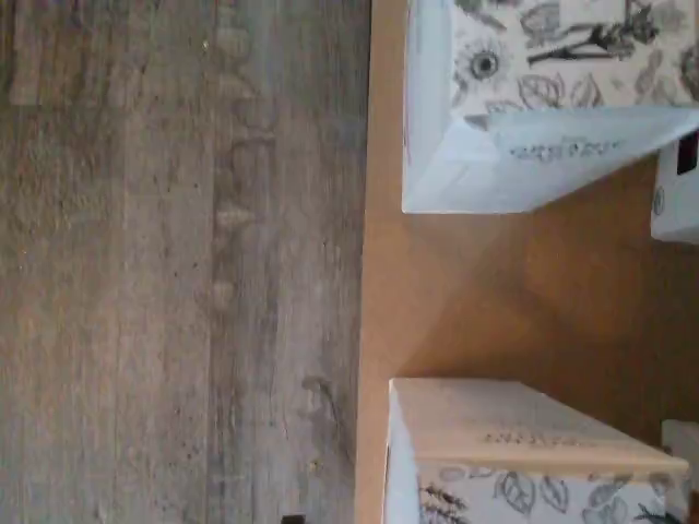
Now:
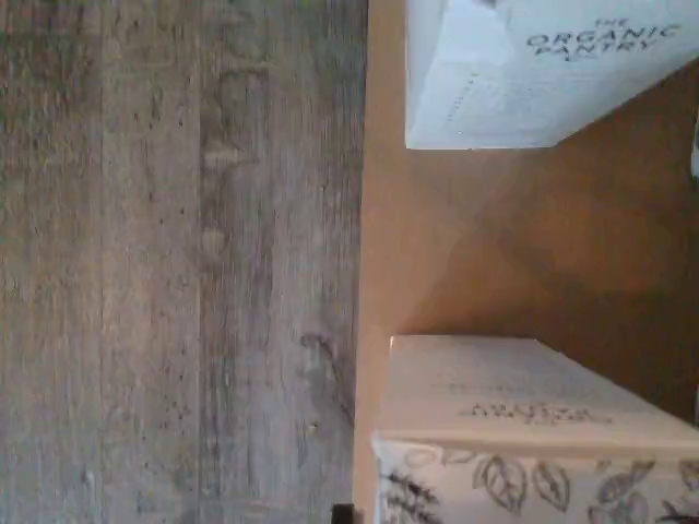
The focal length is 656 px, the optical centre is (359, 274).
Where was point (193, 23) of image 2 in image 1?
[209, 97]
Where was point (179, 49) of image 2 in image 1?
[196, 120]
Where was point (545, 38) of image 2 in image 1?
[524, 149]
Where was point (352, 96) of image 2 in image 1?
[350, 163]
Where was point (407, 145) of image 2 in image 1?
[403, 210]
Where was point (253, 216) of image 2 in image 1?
[260, 269]
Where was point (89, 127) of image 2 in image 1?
[111, 188]
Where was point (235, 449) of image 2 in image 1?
[240, 486]
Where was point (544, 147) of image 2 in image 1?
[522, 213]
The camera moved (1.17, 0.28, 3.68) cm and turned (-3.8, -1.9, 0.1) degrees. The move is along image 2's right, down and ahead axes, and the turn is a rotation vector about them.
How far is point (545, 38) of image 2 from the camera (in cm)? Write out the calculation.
Match in image 1: (524, 149)
Lens distortion: small
Corrected for the turn = (524, 149) rotated by (3.8, 1.9, -0.1) degrees = (550, 102)
Shift in y = 102 - 38 = 64 px
Pixels from centre = 102 - 274 = -172 px
Depth = (focal length * move down - pixels from centre * move ahead) / shift = (656 * 0.28 - (-172) * 3.68) / 64 = (183.68 - (-632.96)) / 64 = 816.64 / 64 = 12.8 cm
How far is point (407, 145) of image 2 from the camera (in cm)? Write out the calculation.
Match in image 1: (403, 210)
Lens distortion: small
Corrected for the turn = (403, 210) rotated by (3.8, 1.9, -0.1) degrees = (425, 165)
Shift in y = 165 - 145 = 20 px
Pixels from centre = 165 - 274 = -109 px
Depth = (focal length * move down - pixels from centre * move ahead) / shift = (656 * 0.28 - (-109) * 3.68) / 20 = (183.68 - (-401.12)) / 20 = 584.8 / 20 = 29.2 cm
